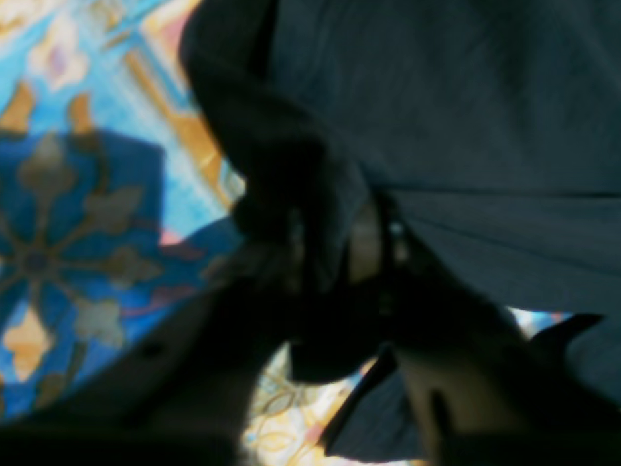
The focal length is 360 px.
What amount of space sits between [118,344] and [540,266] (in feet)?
0.556

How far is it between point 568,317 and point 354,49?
160mm

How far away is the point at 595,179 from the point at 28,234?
0.217 m

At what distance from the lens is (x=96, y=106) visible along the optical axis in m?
0.103

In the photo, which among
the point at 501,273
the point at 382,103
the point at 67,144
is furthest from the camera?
the point at 501,273

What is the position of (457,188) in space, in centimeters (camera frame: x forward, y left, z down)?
(13.9, -5.8, -1.8)

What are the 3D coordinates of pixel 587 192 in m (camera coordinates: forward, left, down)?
(0.158, -0.129, -0.019)

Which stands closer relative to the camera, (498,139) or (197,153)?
(197,153)

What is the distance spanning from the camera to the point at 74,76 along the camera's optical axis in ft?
0.327

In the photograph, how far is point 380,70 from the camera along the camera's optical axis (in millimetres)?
119

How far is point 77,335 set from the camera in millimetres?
113

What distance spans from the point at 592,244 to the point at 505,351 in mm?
143

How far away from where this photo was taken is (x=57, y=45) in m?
0.097

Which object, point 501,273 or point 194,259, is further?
point 501,273

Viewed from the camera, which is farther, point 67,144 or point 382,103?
point 382,103

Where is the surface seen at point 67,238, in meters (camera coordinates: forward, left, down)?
(0.108, 0.067, 0.002)

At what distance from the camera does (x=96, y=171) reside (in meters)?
0.106

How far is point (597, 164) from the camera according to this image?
0.511 ft

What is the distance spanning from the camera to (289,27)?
105 mm

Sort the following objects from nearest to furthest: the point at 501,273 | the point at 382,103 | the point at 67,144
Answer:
1. the point at 67,144
2. the point at 382,103
3. the point at 501,273

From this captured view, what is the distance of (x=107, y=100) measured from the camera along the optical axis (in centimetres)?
10.3

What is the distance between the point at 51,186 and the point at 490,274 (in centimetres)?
15.9
